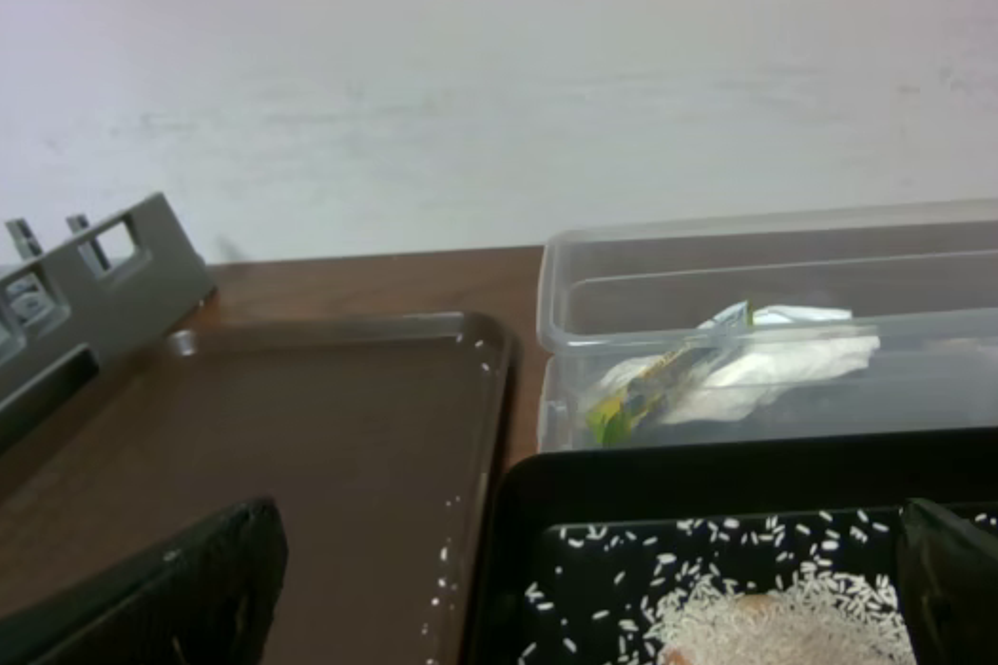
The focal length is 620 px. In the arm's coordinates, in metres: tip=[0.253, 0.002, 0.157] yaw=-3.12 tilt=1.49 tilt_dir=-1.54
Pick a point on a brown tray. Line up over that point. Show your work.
Brown tray: pixel (333, 417)
Spot straight below the gripper: below the picture
Offset right in the picture: about -0.177 m
Offset up in the picture: about 0.249 m
Picture right, in the arm's axes = (cos(yaw), sin(yaw)) = (cos(-3.12), sin(-3.12)) = (-1.000, -0.022)
Picture up, in the arm's axes = (-sin(yaw), cos(yaw)) = (0.022, -1.000)
Move = offset right * picture right + offset up * picture up = -0.177 * (-1.000, -0.022) + 0.249 * (0.022, -1.000) = (0.182, -0.245) m
Goal = tip + move = (0.253, 0.002) + (0.182, -0.245) = (0.435, -0.243) m
Distance to move = sqrt(0.182^2 + (-0.245)^2) = 0.305 m
Lined up before the move (within 0.02 m)? 0.305 >= 0.02, so no
